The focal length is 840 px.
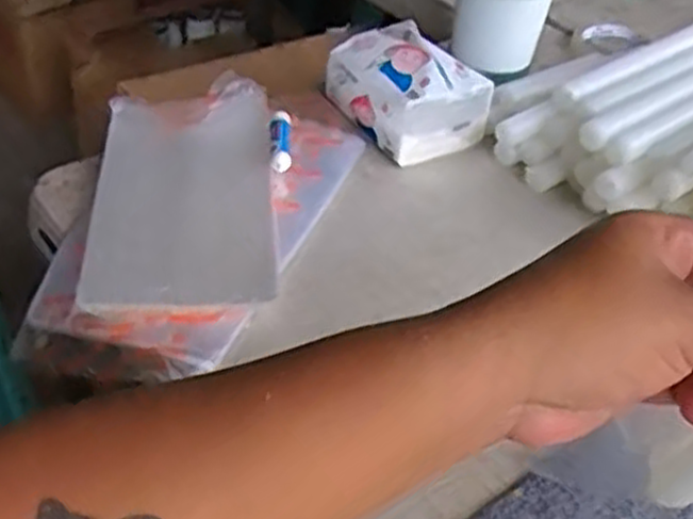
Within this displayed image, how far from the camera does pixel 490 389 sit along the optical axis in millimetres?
255

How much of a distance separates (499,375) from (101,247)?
0.39 m

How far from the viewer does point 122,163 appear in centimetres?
65.8

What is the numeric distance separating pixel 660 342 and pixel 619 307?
0.02 meters

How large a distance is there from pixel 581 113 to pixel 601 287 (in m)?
0.46

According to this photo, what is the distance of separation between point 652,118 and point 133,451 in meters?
0.53

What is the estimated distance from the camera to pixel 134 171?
0.66 metres

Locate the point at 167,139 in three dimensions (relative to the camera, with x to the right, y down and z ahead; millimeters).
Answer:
(-146, -98, 684)

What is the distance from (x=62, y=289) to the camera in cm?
56.0

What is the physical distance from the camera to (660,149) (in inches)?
25.09

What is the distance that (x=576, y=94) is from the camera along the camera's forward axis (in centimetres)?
69.2

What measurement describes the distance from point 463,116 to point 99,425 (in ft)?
1.67

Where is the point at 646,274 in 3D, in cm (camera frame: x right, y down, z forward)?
(9.1, 0.5, 25.7)

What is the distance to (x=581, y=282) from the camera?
25.6 centimetres

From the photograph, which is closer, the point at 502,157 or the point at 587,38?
the point at 502,157

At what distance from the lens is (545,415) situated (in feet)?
0.88

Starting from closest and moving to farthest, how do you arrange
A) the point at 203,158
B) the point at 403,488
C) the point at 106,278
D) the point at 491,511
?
the point at 403,488
the point at 491,511
the point at 106,278
the point at 203,158

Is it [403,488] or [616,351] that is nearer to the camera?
[616,351]

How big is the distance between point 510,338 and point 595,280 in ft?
0.10

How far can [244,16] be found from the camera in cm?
185.3

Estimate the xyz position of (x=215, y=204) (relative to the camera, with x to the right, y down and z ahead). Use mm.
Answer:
(-100, -42, 636)

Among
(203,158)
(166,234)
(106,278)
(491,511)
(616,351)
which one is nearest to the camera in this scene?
(616,351)
